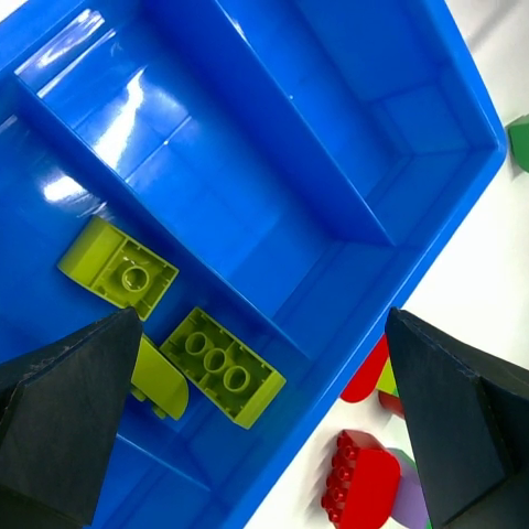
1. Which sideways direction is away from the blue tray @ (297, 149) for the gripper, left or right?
left
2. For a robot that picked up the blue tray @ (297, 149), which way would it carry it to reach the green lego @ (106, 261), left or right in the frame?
left
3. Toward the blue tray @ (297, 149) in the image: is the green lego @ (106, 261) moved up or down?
up
